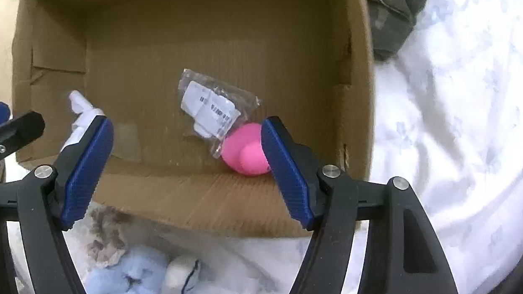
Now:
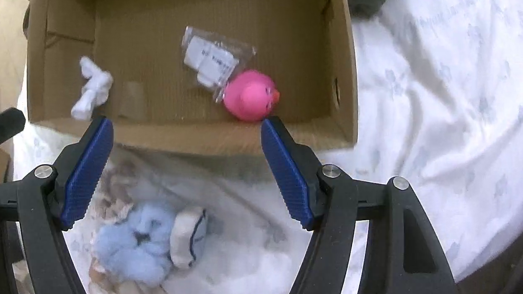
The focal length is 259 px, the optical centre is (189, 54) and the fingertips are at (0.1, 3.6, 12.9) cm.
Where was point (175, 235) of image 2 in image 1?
[166, 286]
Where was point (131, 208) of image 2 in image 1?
[123, 254]
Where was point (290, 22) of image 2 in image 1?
[300, 71]
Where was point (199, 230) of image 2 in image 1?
[191, 281]
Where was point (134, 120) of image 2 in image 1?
[127, 162]
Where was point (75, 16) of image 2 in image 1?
[64, 47]
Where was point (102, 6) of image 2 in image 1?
[94, 35]
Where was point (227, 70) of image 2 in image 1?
[227, 121]
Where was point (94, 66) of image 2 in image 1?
[85, 101]
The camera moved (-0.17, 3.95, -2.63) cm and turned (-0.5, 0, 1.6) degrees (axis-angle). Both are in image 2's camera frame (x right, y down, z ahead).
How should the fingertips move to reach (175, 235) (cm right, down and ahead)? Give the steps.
In image 1: (166, 286)
Lens distortion: too large to triangulate
Depth ≈ 17.7 cm
Right of the camera ≈ -1.1 cm
Down from the camera ≈ 15.2 cm
Offset = (right, down, depth) - fingertips = (-1.1, 15.2, 17.7) - (0.1, 3.6, 12.9) = (-1.2, 11.6, 4.8) cm
Is that point where the fingertips would close? no
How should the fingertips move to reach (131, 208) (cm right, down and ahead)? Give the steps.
In image 1: (123, 254)
Lens distortion: too large to triangulate
Depth ≈ 20.5 cm
Right of the camera ≈ -5.4 cm
Down from the camera ≈ 14.3 cm
Offset = (right, down, depth) - fingertips = (-5.4, 14.3, 20.5) - (0.1, 3.6, 12.9) = (-5.5, 10.7, 7.6) cm
Is that point where the fingertips would close? no
